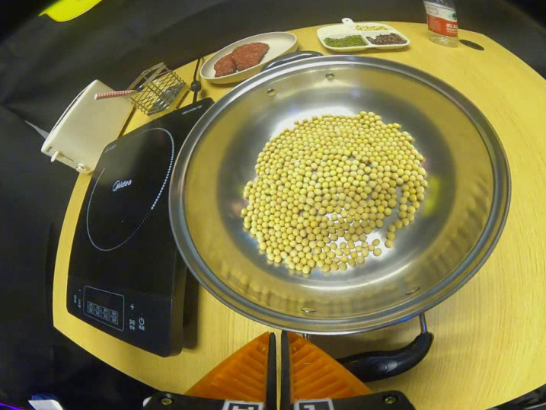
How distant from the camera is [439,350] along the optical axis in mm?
126

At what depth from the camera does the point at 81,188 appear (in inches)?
18.52

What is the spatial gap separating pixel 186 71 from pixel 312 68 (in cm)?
46.8

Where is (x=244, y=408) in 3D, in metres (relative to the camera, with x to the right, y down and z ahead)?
(-0.010, 0.073, 0.051)

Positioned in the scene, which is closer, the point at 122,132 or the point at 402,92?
the point at 402,92

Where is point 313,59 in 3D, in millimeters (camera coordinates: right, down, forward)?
(41, -176, 211)

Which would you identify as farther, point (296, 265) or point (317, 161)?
point (317, 161)

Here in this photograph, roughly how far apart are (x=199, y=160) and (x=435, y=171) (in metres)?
0.214

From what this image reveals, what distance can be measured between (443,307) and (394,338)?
49mm

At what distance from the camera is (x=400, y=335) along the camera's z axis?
0.476ft

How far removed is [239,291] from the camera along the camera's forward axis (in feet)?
0.521

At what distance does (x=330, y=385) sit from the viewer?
70 millimetres

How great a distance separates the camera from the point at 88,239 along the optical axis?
27.7cm

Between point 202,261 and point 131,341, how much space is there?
14.1 centimetres

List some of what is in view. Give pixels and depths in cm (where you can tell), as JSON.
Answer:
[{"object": "induction cooktop", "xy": [122, 205], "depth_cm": 26.9}, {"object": "small wire basket", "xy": [158, 88]}, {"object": "pot", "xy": [214, 205], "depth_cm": 21.9}, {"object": "white box", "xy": [81, 127]}, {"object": "bottle", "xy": [439, 12]}, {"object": "divided dish", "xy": [362, 35]}]

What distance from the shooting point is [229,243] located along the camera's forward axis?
0.658ft

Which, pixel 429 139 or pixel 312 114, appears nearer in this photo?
pixel 429 139

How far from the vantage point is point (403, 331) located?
0.478 ft
